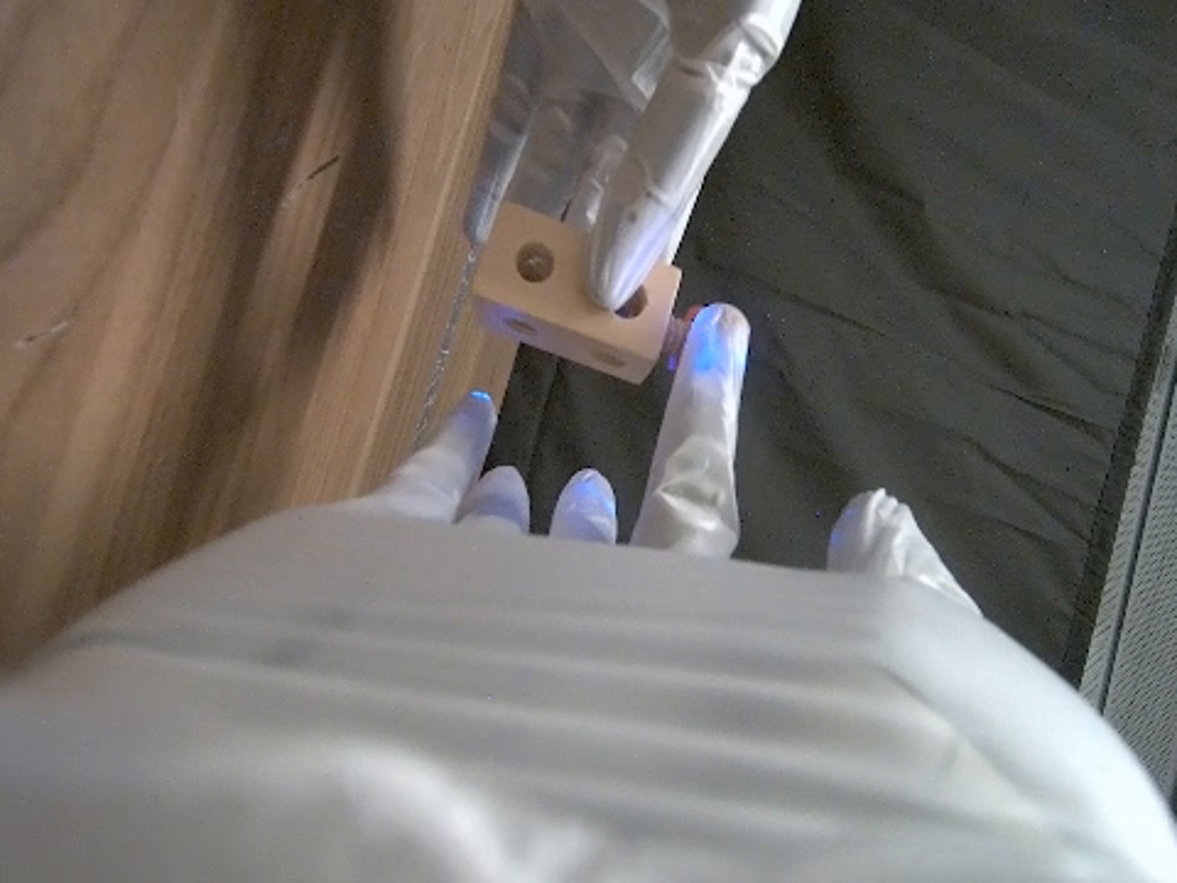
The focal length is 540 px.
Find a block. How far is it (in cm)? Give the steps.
Pixel: (579, 293)
Edges: (478, 257), (664, 332)
Apparent size = sqrt((664 - 478)^2 + (332 - 257)^2) = 201 px
True size ≈ 5.5 cm
Distance from the camera = focal length * true size / apparent size = 540 * 5.5 / 201 = 14.8 cm
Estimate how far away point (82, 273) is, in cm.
12.9
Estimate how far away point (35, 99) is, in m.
0.11
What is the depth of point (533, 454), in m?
0.65
